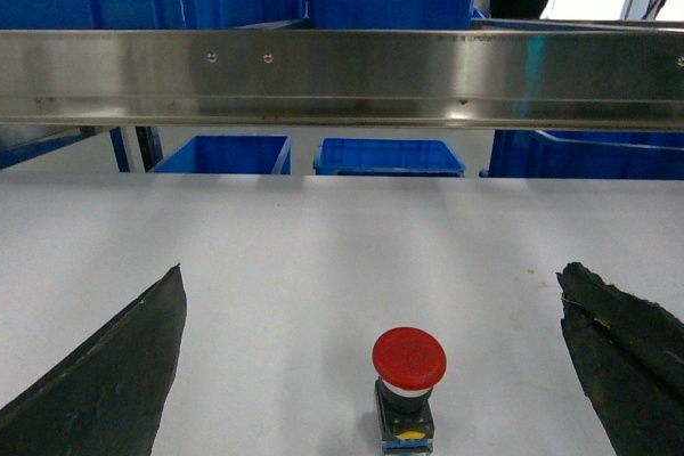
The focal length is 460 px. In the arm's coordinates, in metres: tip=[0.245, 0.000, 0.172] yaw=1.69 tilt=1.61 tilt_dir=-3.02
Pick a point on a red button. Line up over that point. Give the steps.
Red button: at (408, 385)
Spot straight below the gripper: below the picture
Gap right in the picture: about 0.029 m
Gap up in the picture: about 0.076 m
Picture right, in the arm's axes = (cos(yaw), sin(yaw)) = (cos(1.69), sin(1.69)) = (-0.119, 0.993)
Picture up, in the arm's axes = (-sin(yaw), cos(yaw)) = (-0.993, -0.119)
Move = gap right * picture right + gap up * picture up = 0.029 * (-0.119, 0.993) + 0.076 * (-0.993, -0.119) = (-0.079, 0.020) m
Goal = tip + move = (0.245, 0.000) + (-0.079, 0.020) = (0.166, 0.020) m
Length of the move = sqrt((-0.079)^2 + 0.020^2) = 0.081 m
Lined up to begin with (within 0.02 m)? 0.081 >= 0.02, so no
